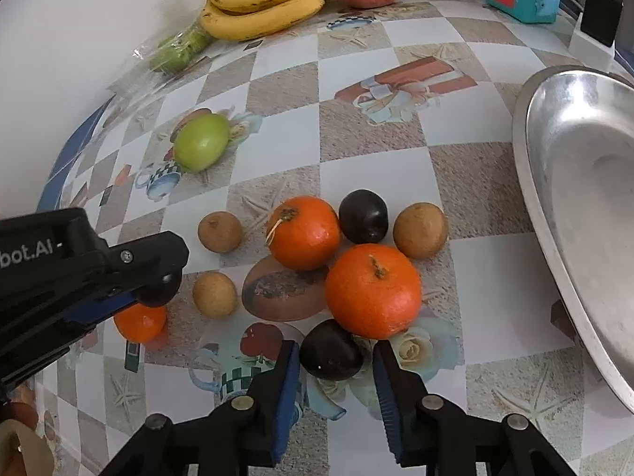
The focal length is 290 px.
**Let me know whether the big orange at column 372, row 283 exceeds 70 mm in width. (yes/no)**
no

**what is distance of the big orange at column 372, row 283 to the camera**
106 mm

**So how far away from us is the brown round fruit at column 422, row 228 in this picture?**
117 mm

